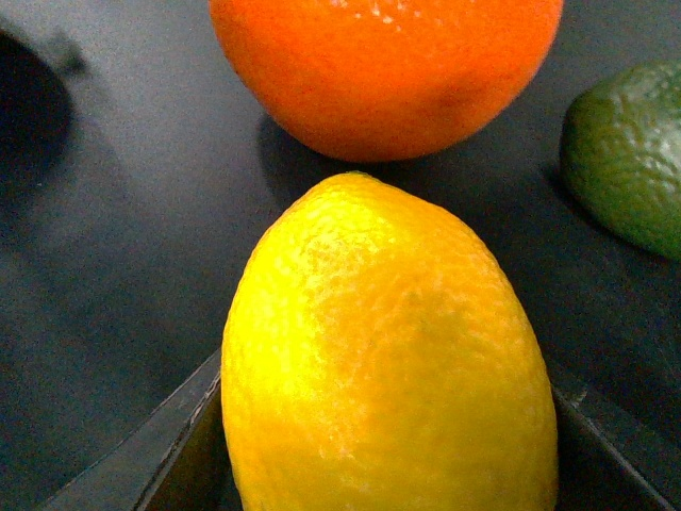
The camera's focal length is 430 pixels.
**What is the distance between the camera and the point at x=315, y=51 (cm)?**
9.0 centimeters, roughly.

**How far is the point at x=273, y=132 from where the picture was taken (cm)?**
Around 14.9 centimeters.

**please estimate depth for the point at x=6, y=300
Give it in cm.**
Looks like 12.2 centimeters.

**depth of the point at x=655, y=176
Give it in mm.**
Roughly 117 millimeters from the viewpoint.

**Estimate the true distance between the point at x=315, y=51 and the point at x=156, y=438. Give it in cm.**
It's about 8.0 centimeters.

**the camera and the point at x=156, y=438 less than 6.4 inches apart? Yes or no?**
Yes

